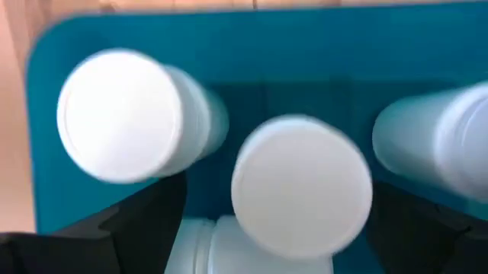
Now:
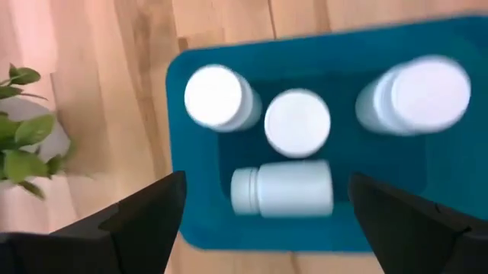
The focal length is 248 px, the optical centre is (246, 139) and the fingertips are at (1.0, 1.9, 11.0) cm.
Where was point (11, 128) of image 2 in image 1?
out of view
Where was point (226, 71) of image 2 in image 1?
[150, 64]
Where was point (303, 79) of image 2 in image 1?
[299, 85]
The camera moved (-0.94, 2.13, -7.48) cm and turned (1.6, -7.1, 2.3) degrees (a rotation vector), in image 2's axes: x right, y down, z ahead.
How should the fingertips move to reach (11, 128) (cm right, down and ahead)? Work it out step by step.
Match in image 1: out of view, so can't triangulate
Depth by eye ≈ 18.1 cm
Right of the camera ≈ -17.4 cm
Down from the camera ≈ -0.8 cm
From the fingertips = (right, down, depth) - fingertips = (-17.4, -0.8, 18.1) - (1.0, 1.9, 11.0) = (-18.4, -2.7, 7.1) cm
If I closed now, would that point be between the fingertips? no
